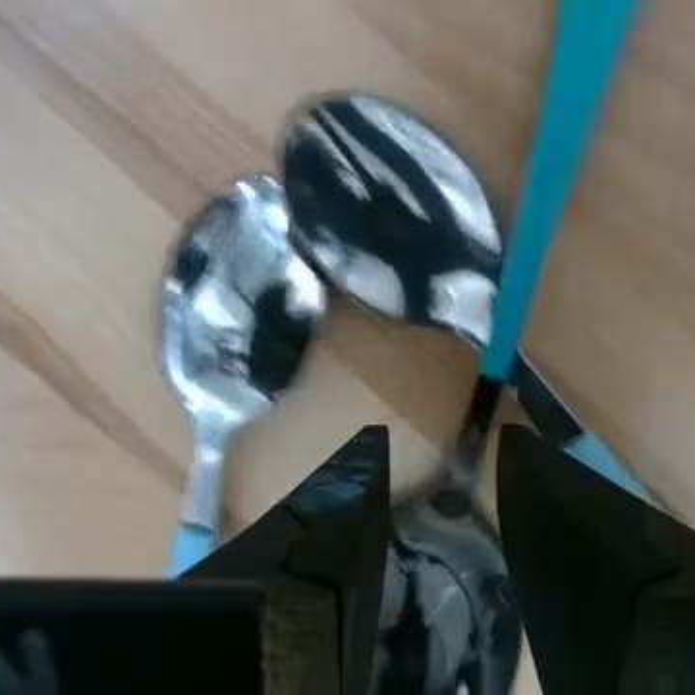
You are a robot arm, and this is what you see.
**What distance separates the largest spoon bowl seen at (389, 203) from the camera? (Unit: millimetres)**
That's 100 millimetres.

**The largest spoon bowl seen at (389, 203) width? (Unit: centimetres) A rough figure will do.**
I'd put it at 4 centimetres.

